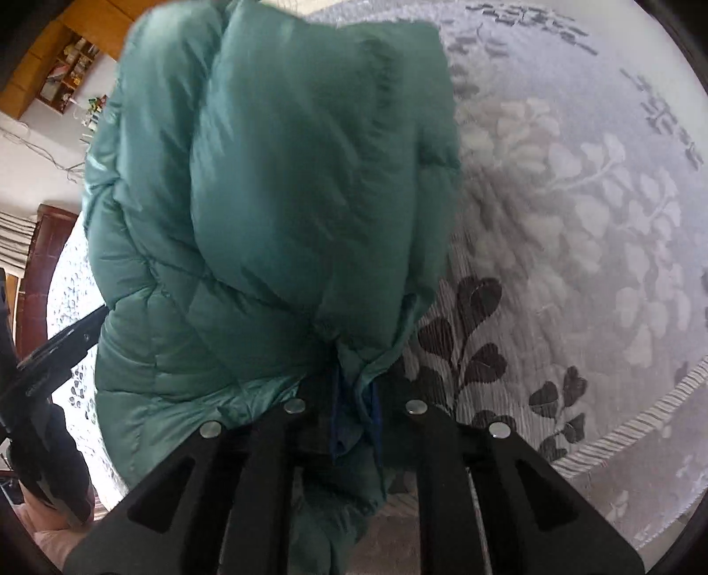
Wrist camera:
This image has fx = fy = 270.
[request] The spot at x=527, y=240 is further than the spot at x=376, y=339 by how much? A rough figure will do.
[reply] 2cm
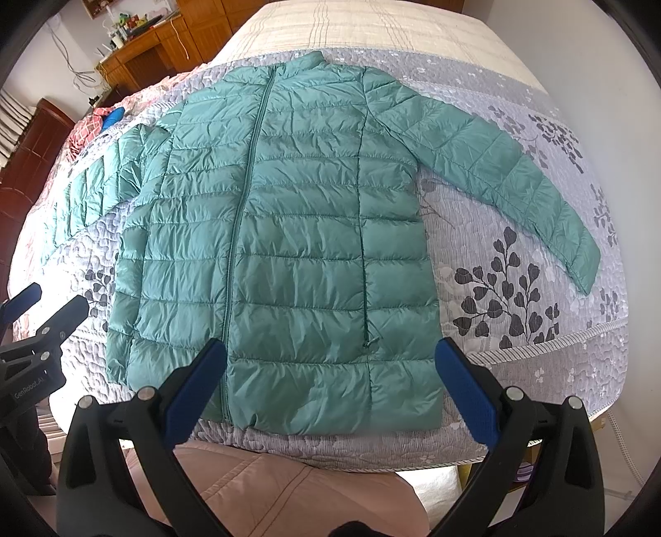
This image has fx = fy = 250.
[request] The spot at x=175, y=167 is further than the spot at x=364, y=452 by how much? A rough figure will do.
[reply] 9cm
